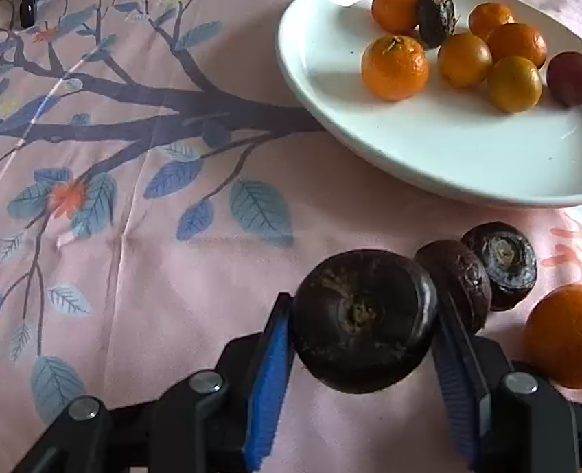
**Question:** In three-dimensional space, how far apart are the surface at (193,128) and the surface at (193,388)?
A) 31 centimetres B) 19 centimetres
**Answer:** B)

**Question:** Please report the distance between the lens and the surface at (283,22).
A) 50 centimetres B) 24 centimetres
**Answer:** B)

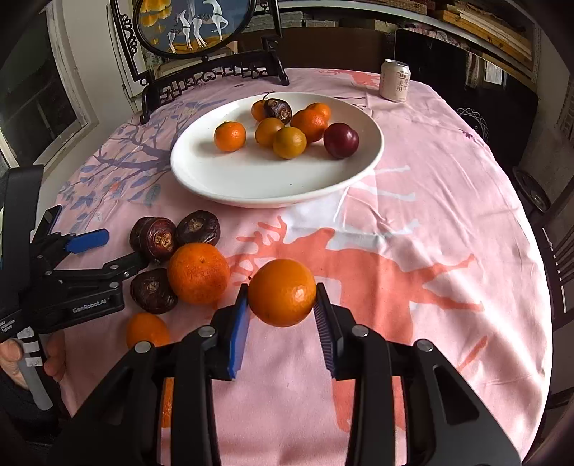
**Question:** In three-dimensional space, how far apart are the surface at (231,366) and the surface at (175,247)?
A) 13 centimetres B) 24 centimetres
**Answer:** A)

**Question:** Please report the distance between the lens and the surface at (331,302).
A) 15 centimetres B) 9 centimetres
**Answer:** A)

